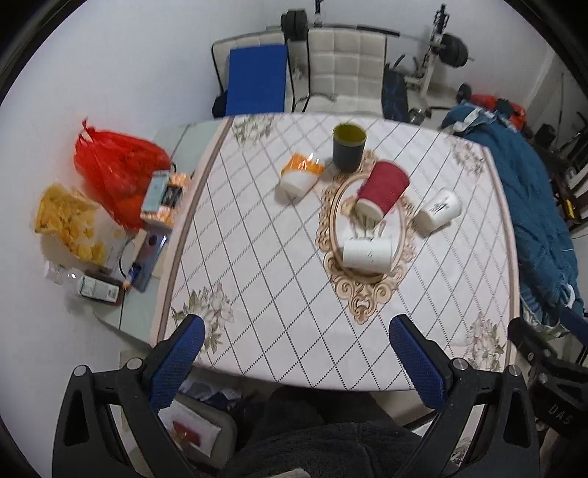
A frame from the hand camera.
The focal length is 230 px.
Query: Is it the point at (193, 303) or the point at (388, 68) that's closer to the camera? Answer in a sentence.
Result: The point at (193, 303) is closer to the camera.
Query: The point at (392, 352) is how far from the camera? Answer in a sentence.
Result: The depth is 36.7 centimetres.
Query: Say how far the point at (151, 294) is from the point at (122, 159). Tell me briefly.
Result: About 34.7 centimetres.
